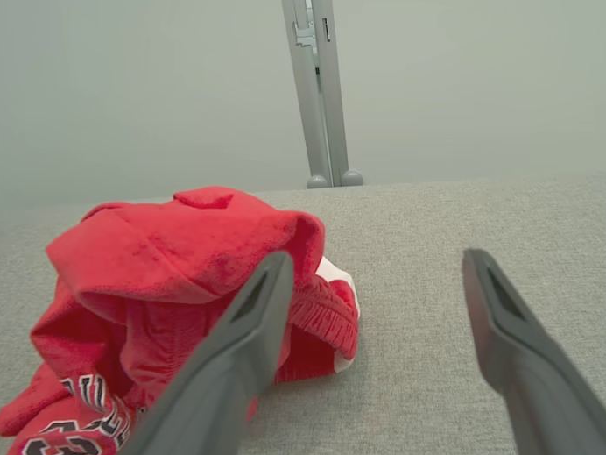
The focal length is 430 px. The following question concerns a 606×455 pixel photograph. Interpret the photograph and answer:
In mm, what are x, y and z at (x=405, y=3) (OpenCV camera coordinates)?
(136, -299, 563)

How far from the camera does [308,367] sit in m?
0.230

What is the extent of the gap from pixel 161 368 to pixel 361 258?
0.580 feet

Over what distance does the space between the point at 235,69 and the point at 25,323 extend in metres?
0.428

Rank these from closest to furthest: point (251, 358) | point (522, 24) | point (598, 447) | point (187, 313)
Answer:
point (598, 447)
point (251, 358)
point (187, 313)
point (522, 24)

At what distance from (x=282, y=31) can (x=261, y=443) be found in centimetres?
52.9

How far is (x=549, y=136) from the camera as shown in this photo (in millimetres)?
628

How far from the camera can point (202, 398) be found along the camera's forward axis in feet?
0.244

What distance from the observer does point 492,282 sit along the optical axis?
92 millimetres

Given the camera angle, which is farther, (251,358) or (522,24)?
(522,24)

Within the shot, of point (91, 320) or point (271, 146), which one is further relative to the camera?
point (271, 146)

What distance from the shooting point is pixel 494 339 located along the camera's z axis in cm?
8.1

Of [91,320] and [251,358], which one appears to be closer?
[251,358]

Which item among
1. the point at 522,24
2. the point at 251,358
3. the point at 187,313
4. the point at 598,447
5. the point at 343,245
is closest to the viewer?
the point at 598,447

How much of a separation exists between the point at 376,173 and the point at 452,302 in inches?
16.71

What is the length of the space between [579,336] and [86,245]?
253 millimetres

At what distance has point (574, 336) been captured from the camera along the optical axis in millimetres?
231

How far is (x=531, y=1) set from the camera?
548 mm

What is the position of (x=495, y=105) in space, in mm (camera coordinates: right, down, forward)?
(286, -182, 613)

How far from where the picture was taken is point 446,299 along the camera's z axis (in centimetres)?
27.2

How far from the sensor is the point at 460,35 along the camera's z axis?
22.59 inches

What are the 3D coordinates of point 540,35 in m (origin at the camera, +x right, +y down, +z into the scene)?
(0.333, -0.271, 0.566)

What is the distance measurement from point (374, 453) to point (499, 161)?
0.572 meters
